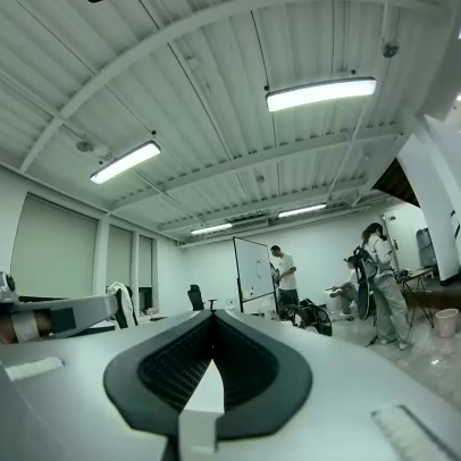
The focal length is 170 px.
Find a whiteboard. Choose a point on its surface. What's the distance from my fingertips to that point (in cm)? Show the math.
Where the fingertips would meet: pixel (206, 308), depth ≈ 10.7 cm
Whiteboard: pixel (253, 256), depth ≈ 261.3 cm
Ahead = object depth - fingertip depth = 261.3 - 10.7 = 250.6 cm
Right of the fingertips ≈ 57.9 cm
Down from the fingertips ≈ 39.4 cm
Distance = √(ahead² + right² + down²) = √(250.6² + 57.9² + 39.4²) = 260.2 cm
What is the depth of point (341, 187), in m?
3.337
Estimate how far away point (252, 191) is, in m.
3.547
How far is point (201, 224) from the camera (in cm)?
447.6
